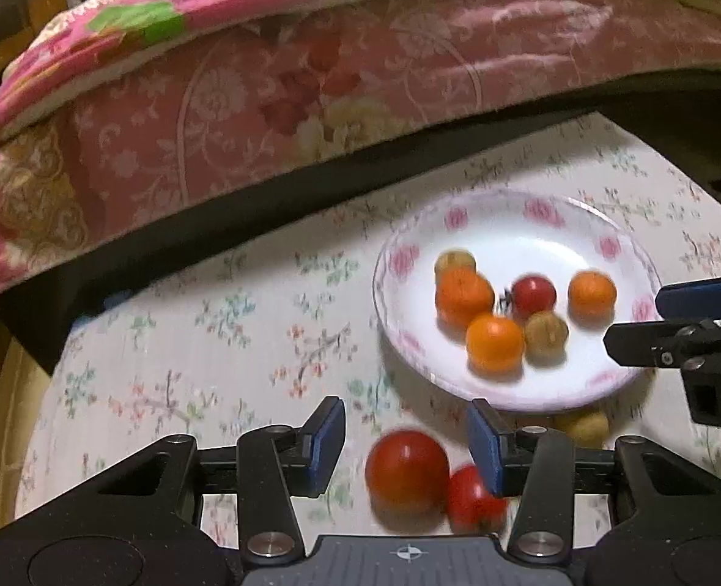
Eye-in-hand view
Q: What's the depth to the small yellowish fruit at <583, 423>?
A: 20.8 cm
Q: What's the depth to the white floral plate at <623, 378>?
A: 20.5 cm
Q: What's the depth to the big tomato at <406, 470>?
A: 19.6 cm
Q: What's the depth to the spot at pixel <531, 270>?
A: 30.3 cm
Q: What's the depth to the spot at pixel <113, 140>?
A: 30.3 cm
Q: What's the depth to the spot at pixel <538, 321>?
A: 24.6 cm
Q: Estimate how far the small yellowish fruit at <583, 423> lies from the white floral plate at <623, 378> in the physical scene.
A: 3.1 cm
